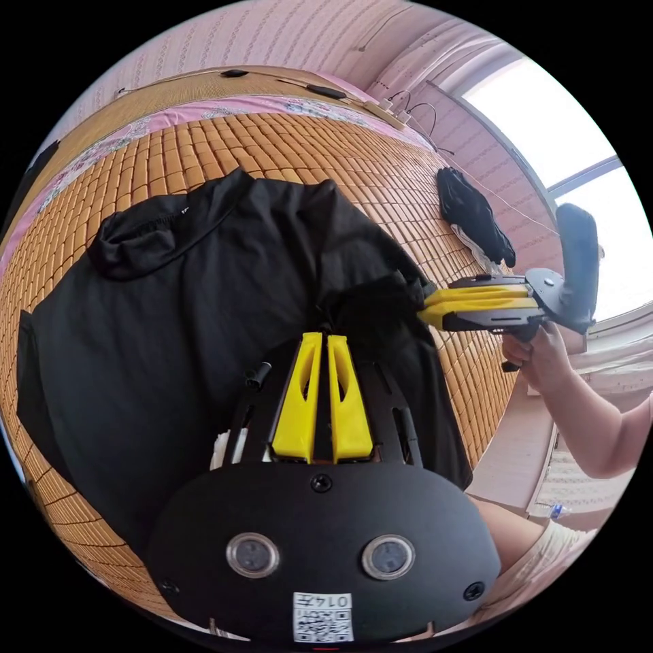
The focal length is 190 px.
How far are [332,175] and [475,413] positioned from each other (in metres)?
0.622

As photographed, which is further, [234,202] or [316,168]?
[316,168]

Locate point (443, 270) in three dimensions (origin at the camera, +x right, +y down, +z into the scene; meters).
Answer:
(0.268, -0.144, 0.389)

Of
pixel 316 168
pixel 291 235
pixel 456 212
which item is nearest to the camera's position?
pixel 291 235

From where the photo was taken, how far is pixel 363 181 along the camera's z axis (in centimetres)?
34.8

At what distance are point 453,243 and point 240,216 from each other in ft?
1.776

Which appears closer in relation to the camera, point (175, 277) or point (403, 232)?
point (175, 277)

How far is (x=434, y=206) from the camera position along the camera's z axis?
1.511ft

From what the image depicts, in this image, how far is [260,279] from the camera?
0.212 m

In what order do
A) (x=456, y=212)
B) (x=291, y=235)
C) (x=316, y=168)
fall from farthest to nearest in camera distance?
1. (x=456, y=212)
2. (x=316, y=168)
3. (x=291, y=235)

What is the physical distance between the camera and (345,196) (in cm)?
31.5

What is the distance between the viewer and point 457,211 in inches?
17.61

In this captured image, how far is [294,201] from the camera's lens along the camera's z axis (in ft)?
0.804

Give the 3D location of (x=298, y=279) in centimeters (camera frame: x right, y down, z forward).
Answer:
(-3.8, -6.5, 23.2)

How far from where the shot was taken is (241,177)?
21.9 cm

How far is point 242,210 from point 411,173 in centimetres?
58.8

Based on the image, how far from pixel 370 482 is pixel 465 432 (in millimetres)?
446

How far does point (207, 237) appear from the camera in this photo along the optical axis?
19.2 centimetres

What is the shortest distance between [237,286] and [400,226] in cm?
34.8

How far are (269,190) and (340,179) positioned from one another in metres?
0.174

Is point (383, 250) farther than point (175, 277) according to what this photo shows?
Yes

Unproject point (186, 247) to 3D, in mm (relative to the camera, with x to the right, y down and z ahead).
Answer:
(-168, -100, 176)

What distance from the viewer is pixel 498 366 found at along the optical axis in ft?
1.467
